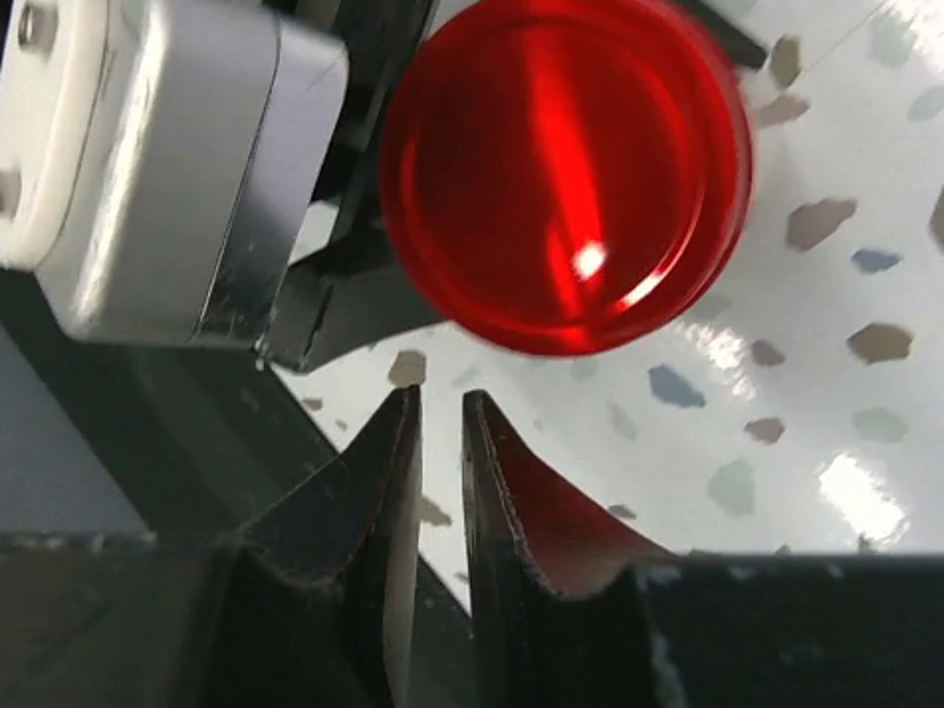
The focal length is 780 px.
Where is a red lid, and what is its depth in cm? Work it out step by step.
Location: (570, 141)
Endpoints: (381, 166), (750, 166)
Size in the image = 750 - 381 = 369 px
Real size ≈ 6.2 cm
Distance = focal length × real size / size in the image = 780 × 6.2 / 369 = 13.1 cm
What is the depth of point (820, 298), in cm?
22.8
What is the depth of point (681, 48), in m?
0.118
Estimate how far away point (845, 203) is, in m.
0.219
